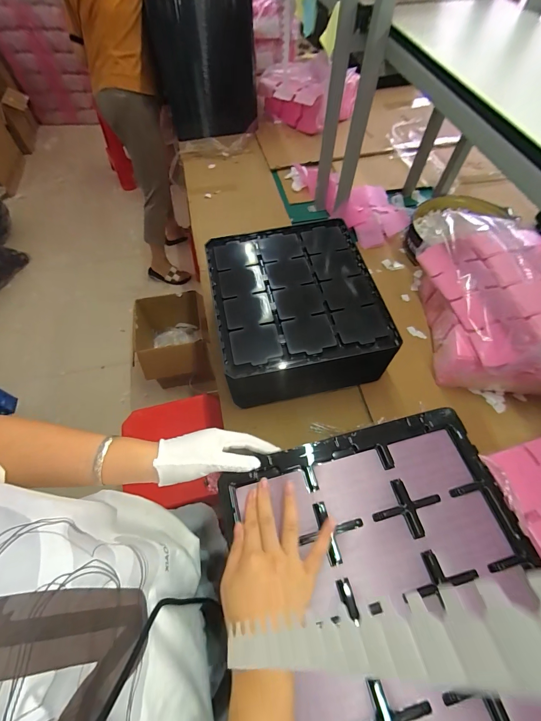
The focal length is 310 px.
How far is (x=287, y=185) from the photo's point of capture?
48.88 inches

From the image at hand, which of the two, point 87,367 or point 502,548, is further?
point 87,367

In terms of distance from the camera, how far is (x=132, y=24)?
1.351m

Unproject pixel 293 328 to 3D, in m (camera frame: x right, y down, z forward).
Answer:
(0.047, -0.065, 0.633)

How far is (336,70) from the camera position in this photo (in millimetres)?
939

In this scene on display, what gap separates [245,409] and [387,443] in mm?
361

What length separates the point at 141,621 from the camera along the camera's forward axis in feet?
0.928

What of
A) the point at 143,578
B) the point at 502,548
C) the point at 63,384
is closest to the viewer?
the point at 143,578

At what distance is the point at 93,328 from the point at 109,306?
199 mm

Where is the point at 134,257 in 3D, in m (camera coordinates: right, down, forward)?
(-1.027, -0.777, 2.364)

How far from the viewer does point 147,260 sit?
2282 mm

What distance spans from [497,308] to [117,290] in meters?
2.206

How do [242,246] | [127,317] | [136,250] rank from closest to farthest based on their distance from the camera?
[242,246] < [127,317] < [136,250]

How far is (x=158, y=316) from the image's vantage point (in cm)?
158.9

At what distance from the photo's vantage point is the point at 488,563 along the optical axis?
14.38 inches

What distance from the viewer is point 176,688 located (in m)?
0.287

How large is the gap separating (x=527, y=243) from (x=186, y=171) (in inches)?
48.22

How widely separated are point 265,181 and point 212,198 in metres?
0.256

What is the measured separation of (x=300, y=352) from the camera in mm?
605

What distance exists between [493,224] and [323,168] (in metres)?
0.743

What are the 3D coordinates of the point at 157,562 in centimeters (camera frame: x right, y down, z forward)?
(-11.3, 20.1, 31.3)

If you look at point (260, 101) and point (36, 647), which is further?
point (260, 101)

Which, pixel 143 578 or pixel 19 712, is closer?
pixel 19 712
